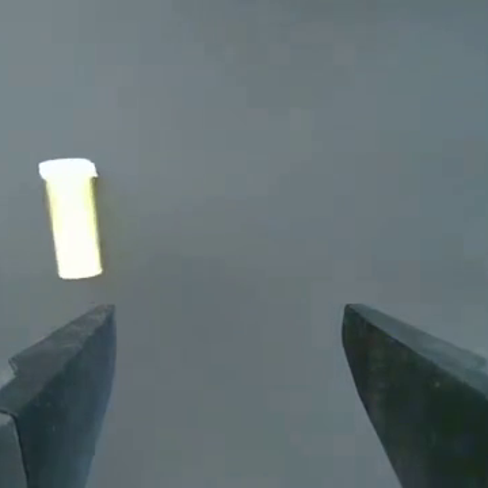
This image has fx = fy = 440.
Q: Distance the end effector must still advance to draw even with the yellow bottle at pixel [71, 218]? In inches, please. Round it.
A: 5
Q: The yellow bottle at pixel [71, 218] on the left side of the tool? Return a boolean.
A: True
